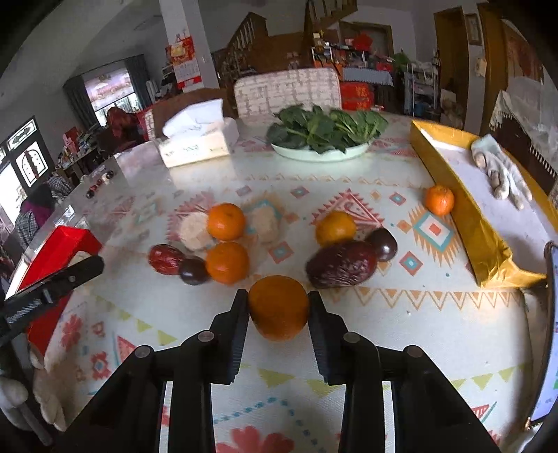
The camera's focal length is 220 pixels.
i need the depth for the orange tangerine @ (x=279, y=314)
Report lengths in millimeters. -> Estimated at 99 mm.
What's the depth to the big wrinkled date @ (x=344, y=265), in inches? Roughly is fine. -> Approximately 5 in.
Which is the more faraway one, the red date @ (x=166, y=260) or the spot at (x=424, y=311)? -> Looks like the red date @ (x=166, y=260).
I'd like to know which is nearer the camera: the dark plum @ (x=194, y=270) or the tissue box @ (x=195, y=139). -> The dark plum, I think.
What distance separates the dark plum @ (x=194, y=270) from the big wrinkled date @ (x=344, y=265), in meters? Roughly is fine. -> Estimated: 0.11 m.
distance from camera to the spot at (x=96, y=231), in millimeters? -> Estimated at 284 mm.
